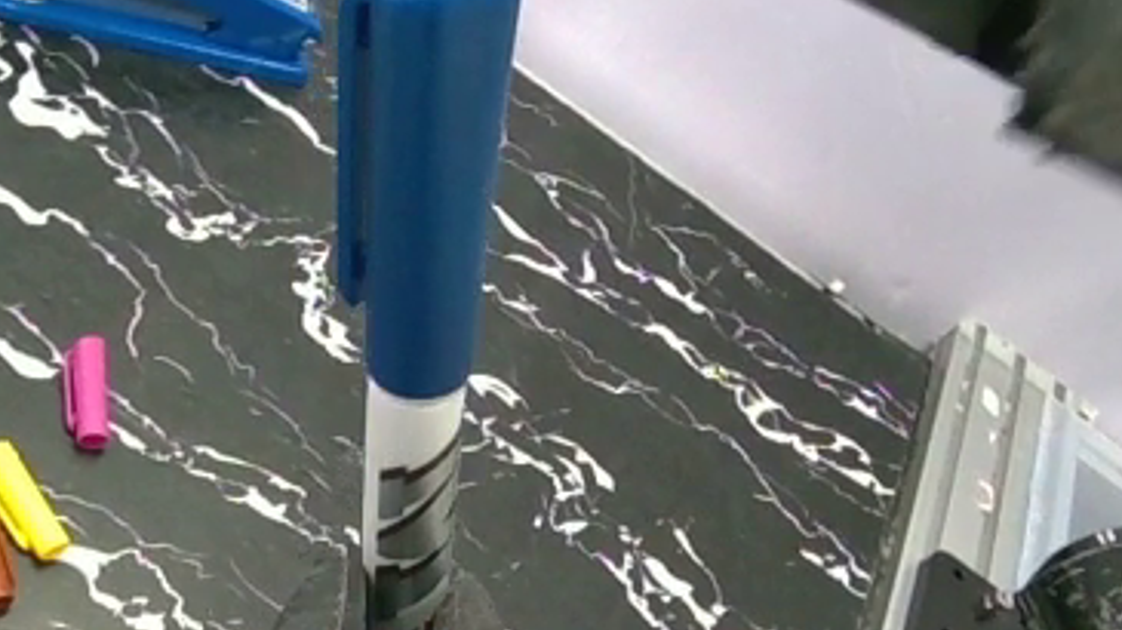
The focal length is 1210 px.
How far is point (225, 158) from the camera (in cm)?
52.9
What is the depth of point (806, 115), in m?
0.66
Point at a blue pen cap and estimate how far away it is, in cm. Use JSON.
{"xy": [431, 19], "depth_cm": 9.2}
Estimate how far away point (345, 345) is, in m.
0.50
